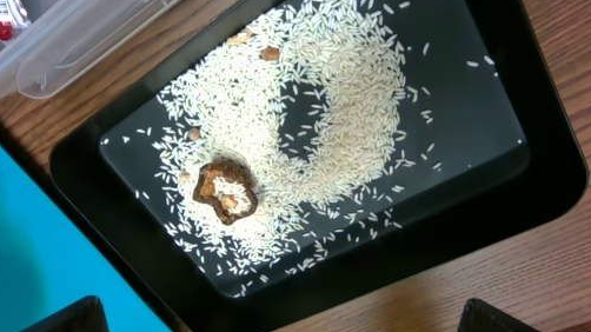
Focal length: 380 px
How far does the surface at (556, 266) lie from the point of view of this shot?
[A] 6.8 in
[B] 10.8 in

[B] 10.8 in

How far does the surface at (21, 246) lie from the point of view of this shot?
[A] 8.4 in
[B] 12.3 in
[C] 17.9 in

[B] 12.3 in

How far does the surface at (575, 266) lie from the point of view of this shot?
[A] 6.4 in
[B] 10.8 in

[B] 10.8 in

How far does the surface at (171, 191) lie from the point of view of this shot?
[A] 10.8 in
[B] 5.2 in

[A] 10.8 in

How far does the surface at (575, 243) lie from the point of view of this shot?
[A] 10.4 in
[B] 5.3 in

[A] 10.4 in

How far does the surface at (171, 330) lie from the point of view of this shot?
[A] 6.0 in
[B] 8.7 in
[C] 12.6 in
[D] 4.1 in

[C] 12.6 in

